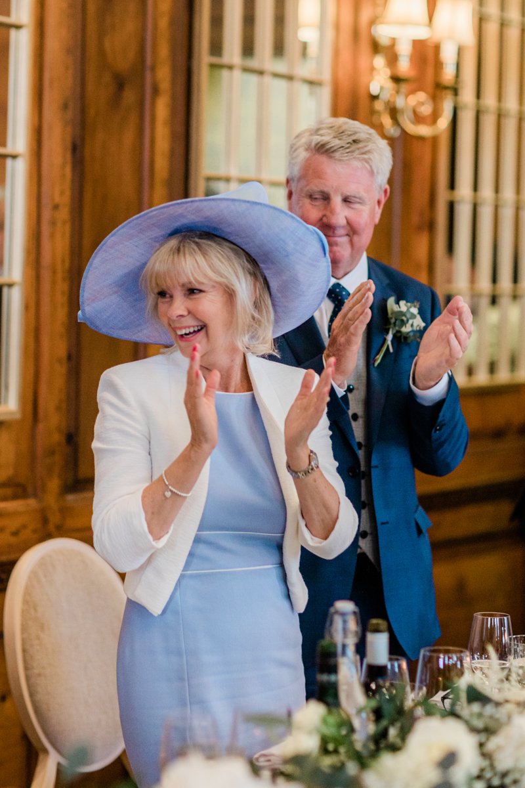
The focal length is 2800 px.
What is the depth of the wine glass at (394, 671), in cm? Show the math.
Endpoints: (362, 667), (409, 673)
True span ≈ 6.0 cm
Span in pixels = √((409 - 362)² + (673 - 667)²) = 47 px
Distance from the camera = focal length × true span / span in pixels = 2800 × 6.0 / 47 = 357.4 cm
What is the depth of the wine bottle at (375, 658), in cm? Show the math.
Endpoints: (378, 618), (373, 697)
True span ≈ 9.9 cm
Span in pixels = √((378 - 373)² + (697 - 618)²) = 79 px
Distance from the camera = focal length × true span / span in pixels = 2800 × 9.9 / 79 = 350.9 cm
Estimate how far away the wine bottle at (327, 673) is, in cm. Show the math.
Endpoints: (325, 638), (328, 707)
True span ≈ 8.4 cm
Span in pixels = √((328 - 325)² + (707 - 638)²) = 69 px
Distance from the camera = focal length × true span / span in pixels = 2800 × 8.4 / 69 = 340.9 cm
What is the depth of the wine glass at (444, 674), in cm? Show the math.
Endpoints: (417, 669), (470, 669)
True span ≈ 6.9 cm
Span in pixels = 470 - 417 = 53 px
Distance from the camera = focal length × true span / span in pixels = 2800 × 6.9 / 53 = 364.5 cm
